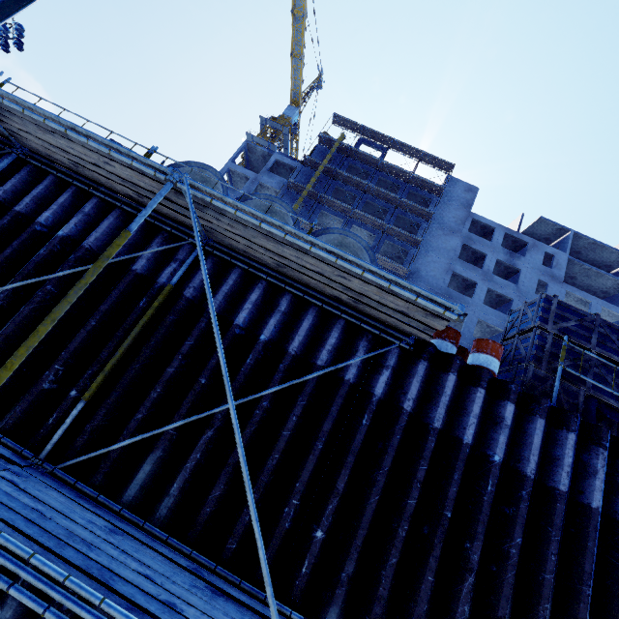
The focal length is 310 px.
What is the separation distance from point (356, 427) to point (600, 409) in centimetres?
525

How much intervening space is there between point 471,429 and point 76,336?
6.25m

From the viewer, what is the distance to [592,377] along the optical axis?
612cm

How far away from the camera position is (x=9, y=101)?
421 centimetres

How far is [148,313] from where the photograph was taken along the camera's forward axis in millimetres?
4844

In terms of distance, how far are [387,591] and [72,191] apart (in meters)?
8.07

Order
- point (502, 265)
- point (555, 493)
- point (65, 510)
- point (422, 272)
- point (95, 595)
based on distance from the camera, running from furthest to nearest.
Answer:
point (502, 265) > point (422, 272) > point (555, 493) > point (65, 510) > point (95, 595)

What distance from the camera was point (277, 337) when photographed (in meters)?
5.14

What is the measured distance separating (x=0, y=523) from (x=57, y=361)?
7.83ft

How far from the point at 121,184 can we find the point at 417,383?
5853 mm

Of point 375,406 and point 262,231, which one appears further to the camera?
point 375,406

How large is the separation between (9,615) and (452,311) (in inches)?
250

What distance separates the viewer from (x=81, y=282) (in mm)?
3379

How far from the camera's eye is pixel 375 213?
38000 mm

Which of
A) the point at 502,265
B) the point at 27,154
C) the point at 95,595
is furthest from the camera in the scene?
the point at 502,265

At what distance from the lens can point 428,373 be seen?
16.8ft

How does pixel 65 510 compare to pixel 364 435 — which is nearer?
pixel 65 510

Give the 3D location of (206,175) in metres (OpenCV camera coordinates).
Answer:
(-2.13, -2.77, 6.40)

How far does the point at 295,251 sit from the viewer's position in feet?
14.4

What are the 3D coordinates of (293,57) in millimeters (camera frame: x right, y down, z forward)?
(-2564, -40474, 49719)

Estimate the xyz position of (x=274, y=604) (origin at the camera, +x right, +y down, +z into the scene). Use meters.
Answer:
(-0.29, 2.41, 2.52)

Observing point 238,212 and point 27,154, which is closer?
point 238,212

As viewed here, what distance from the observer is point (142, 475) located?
13.8 ft
